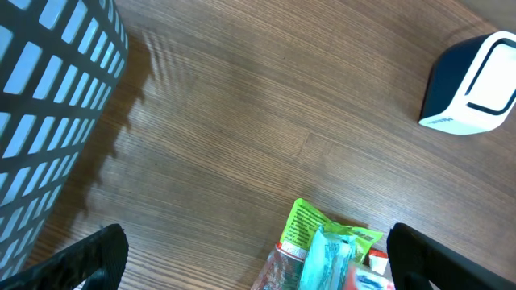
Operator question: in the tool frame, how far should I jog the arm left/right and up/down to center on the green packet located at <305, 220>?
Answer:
right 2.3 inches, down 6.3 inches
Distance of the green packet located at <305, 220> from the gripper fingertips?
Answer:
10.0 inches
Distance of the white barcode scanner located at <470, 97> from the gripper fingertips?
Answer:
14.2 inches
